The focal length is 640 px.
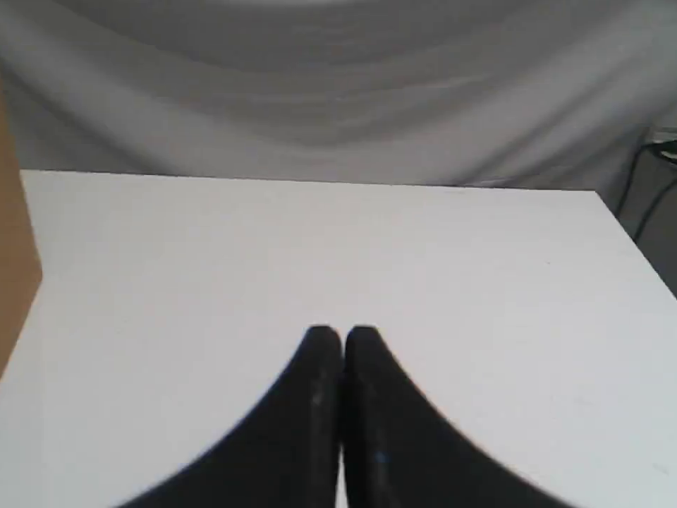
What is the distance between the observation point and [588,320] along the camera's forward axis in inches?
19.37

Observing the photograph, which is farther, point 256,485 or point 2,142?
point 2,142

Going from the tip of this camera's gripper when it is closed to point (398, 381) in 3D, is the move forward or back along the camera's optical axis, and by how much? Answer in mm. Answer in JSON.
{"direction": "back", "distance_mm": 27}

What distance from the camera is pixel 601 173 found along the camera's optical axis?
1.257 meters

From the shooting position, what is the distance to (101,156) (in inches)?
46.02

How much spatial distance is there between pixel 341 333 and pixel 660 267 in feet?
2.819

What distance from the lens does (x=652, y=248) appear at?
1150mm

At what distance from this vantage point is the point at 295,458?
0.238 feet

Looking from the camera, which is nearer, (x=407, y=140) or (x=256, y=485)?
(x=256, y=485)

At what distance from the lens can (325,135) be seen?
1.178 metres

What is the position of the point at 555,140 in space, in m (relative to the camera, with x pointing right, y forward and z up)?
(0.407, 1.199, 0.213)

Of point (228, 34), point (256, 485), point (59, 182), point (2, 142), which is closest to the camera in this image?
point (256, 485)

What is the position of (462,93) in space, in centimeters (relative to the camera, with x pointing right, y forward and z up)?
(22.4, 114.9, 29.0)

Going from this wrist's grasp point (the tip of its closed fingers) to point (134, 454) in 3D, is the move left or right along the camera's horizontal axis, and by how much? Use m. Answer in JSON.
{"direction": "left", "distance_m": 0.116}

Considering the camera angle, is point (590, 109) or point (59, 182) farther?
point (590, 109)

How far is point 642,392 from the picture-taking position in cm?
42.5

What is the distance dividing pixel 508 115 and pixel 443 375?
837 mm

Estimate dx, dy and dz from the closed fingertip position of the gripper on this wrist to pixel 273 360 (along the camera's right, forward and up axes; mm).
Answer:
(-45, 323, -50)

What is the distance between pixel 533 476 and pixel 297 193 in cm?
39.9

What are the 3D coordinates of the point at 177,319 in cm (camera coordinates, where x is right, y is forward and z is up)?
(-12.0, 48.6, -4.9)

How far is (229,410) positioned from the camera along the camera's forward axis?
1.328ft

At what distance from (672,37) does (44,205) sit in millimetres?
1050

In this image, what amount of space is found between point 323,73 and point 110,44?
1.184 ft

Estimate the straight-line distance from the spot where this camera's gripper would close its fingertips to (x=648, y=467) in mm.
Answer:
319

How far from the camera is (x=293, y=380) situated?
9.4 cm

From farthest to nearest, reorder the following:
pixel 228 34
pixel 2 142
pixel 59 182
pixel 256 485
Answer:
1. pixel 228 34
2. pixel 59 182
3. pixel 2 142
4. pixel 256 485

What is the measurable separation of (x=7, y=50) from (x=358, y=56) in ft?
1.900
